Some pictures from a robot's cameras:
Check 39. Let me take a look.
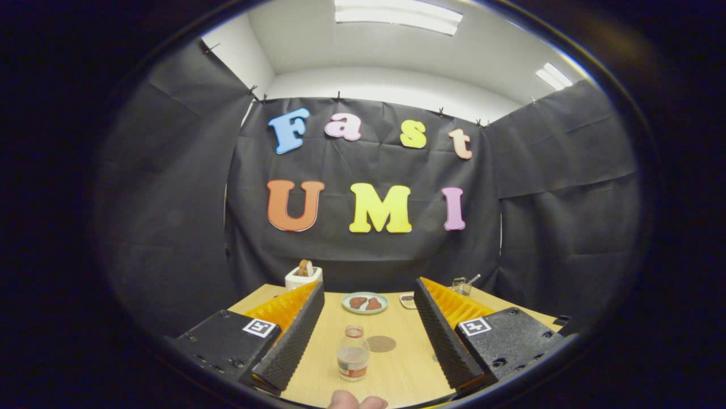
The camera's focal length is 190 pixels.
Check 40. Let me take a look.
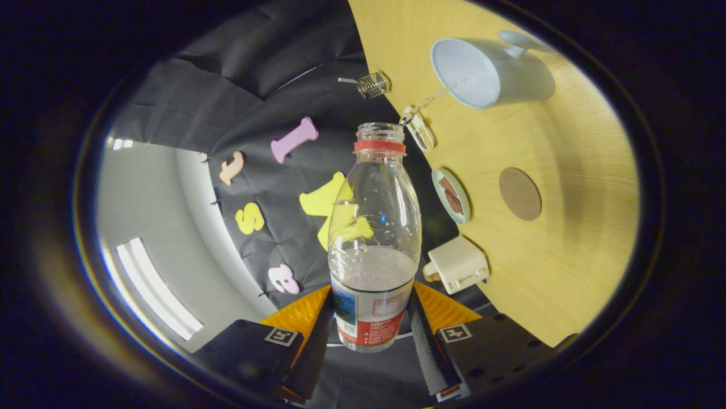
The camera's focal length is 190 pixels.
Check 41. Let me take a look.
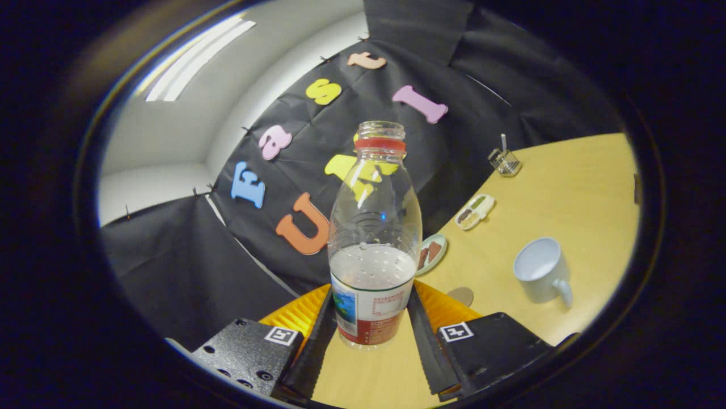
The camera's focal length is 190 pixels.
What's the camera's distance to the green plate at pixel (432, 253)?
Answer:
59.5cm
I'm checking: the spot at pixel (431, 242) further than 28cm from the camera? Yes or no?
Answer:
Yes
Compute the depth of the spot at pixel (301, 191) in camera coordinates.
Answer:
94.6cm
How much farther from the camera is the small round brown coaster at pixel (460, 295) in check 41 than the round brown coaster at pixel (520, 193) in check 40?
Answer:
11.3cm
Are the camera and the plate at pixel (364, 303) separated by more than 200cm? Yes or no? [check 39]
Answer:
No
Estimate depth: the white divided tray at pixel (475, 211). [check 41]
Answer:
54.3cm
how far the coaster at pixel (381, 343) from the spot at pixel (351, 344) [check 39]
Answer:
25.2cm
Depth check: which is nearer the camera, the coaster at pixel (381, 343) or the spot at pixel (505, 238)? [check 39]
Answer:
The coaster at pixel (381, 343)
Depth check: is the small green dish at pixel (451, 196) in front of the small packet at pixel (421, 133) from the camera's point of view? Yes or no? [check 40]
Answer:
No
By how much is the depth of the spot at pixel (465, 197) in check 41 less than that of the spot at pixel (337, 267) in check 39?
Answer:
12.0cm
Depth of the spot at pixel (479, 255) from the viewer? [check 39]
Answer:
104.5cm
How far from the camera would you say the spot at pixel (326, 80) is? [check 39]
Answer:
121.4cm
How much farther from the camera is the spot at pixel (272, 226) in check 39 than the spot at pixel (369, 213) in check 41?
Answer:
79.3cm
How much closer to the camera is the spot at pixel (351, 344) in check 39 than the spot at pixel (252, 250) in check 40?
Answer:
83.3cm
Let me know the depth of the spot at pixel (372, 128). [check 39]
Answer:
110.8cm
